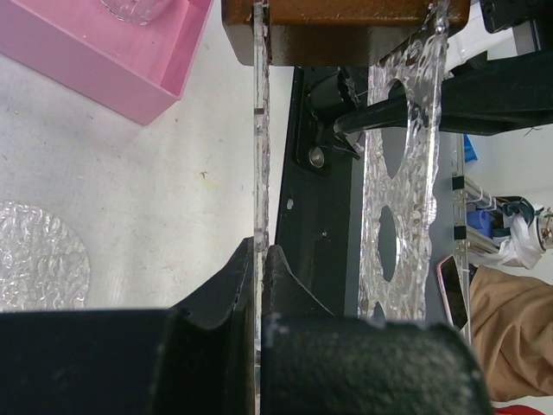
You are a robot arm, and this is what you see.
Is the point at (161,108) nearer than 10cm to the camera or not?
Nope.
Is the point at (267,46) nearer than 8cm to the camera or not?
Nope.
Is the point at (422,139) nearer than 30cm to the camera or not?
Yep.
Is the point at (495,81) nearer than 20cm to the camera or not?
Yep.
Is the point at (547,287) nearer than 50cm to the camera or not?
Nope.
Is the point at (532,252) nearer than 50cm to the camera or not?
Nope.
